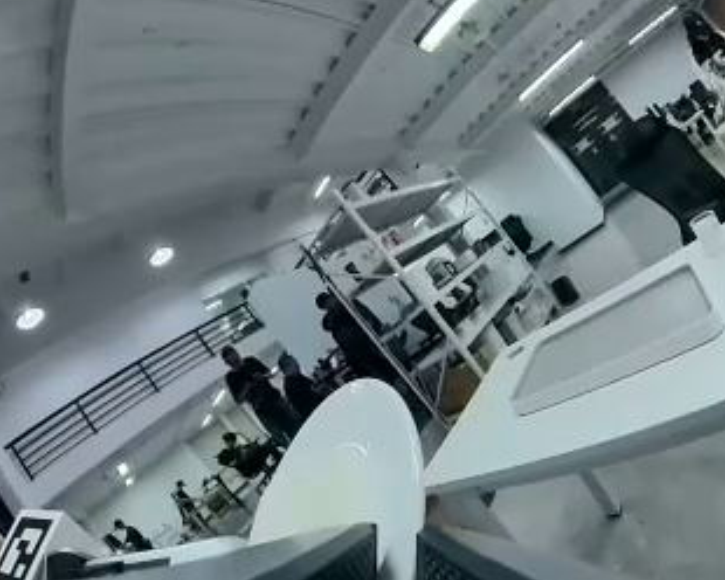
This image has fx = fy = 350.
Judging by eye, the point at x=667, y=148 is 1.3 meters from the camera.
Between the point at x=590, y=412 and the point at x=195, y=64, the one more in the foreground is the point at x=590, y=412.
Of the two, the point at x=656, y=195 and the point at x=237, y=83, the one nearest the camera is the point at x=656, y=195.
In camera coordinates, the point at x=684, y=461 has a depth of 0.7 meters.
The camera sees the point at x=646, y=405 at a depth of 0.3 meters.
The estimated distance from the point at x=684, y=461 to the point at x=656, y=195 is 1.1 meters.
The estimated distance from the point at x=646, y=405 to the point at x=237, y=83 is 2.4 meters.
A string stretched from the point at x=667, y=148 to the point at x=590, y=412 would measure 1.6 meters.
